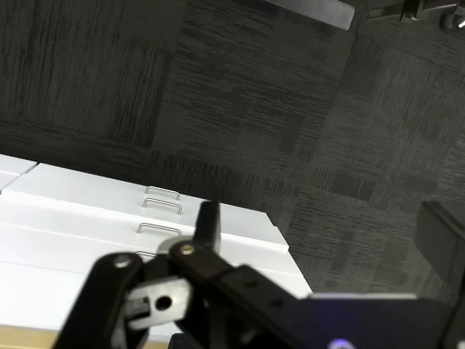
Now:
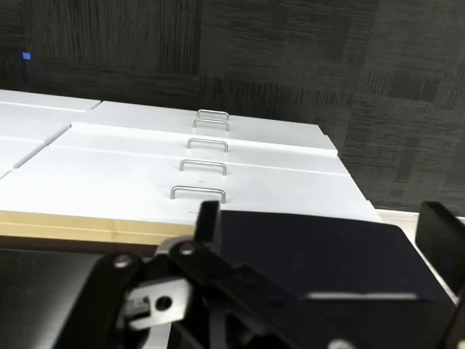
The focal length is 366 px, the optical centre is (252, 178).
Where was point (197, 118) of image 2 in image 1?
[147, 196]
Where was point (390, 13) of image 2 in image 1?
[338, 119]
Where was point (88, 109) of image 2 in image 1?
[21, 173]
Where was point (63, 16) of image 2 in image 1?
[10, 67]
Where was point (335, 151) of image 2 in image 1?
[286, 246]
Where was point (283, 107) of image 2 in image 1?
[233, 190]
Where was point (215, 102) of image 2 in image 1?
[164, 177]
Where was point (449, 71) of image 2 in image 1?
[384, 176]
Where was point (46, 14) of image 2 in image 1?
out of view
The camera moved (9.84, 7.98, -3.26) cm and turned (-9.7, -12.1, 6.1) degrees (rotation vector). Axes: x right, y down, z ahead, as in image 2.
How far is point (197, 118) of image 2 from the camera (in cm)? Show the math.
Same point in image 1: (147, 196)
Lens distortion: small
With the camera's turn undone = (147, 196) rotated by (9.7, 12.1, -6.1) degrees = (226, 141)
Parallax in x = 226 - 197 = 29 px
Pixels from centre = 226 - 252 = -26 px
Depth = (focal length · move right - pixels from centre · move ahead) / parallax = (366 · 9.84 - (-26) · (-3.26)) / 29 = (3601.44 - 84.76) / 29 = 3516.68 / 29 = 121.3 cm
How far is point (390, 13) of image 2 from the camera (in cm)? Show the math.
Same point in image 1: (338, 119)
Lens distortion: small
With the camera's turn undone = (338, 119) rotated by (9.7, 12.1, -6.1) degrees = (420, 31)
Parallax in x = 420 - 390 = 30 px
Pixels from centre = 420 - 252 = 168 px
Depth = (focal length · move right - pixels from centre · move ahead) / parallax = (366 · 9.84 - 168 · (-3.26)) / 30 = (3601.44 - (-547.68)) / 30 = 4149.12 / 30 = 138.3 cm
